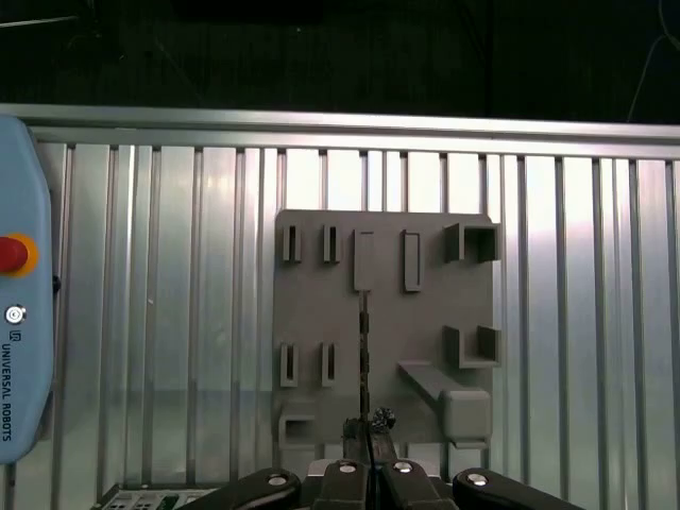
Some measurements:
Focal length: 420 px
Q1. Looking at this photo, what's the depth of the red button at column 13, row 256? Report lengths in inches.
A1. ~13.1 inches

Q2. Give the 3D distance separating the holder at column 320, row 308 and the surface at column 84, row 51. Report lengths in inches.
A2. ~47.8 inches

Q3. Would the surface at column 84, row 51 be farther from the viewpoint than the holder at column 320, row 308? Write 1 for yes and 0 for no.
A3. 1

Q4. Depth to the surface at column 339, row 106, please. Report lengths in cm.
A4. ~121.0 centimetres

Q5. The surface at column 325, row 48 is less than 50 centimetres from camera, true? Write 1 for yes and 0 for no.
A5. 0

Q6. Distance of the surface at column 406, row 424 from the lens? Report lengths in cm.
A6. ~39.4 centimetres

